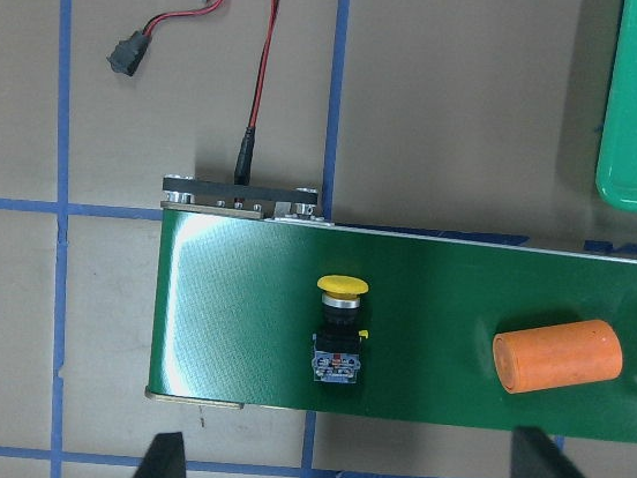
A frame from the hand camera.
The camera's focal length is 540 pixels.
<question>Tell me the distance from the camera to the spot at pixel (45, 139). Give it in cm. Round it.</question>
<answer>47 cm</answer>
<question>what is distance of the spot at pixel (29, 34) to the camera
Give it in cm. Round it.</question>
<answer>46 cm</answer>
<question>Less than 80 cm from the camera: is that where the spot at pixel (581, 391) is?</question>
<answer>Yes</answer>
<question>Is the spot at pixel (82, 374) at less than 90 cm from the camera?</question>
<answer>Yes</answer>
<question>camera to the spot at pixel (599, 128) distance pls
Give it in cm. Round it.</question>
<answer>49 cm</answer>
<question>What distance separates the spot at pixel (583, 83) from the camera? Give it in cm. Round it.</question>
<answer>48 cm</answer>
